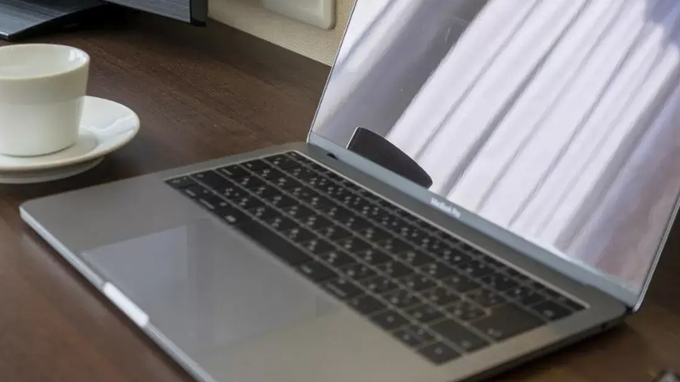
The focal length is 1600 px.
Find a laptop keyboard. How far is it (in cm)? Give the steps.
Location: (378, 254)
Edges: (173, 178), (557, 320)
Size in the image = sqrt((557 - 173)**2 + (320 - 178)**2) = 409 px
Physical size ~ 21.2 cm
Depth = focal length * physical size / size in the image = 1600 * 21.2 / 409 = 82.9 cm
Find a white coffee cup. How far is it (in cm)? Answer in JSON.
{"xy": [25, 96], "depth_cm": 91.1}
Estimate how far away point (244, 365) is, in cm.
73.6
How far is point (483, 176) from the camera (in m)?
0.869
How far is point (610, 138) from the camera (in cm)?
82.2
